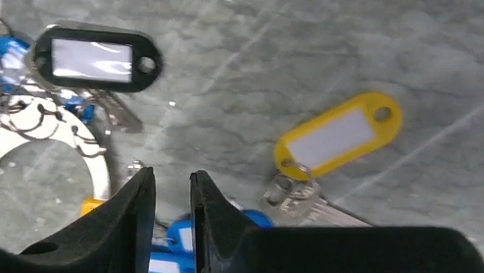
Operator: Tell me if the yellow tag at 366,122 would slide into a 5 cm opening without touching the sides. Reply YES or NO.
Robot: YES
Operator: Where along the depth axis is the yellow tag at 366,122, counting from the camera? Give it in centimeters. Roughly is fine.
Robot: 14
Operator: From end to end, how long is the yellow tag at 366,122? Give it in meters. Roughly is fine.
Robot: 0.05
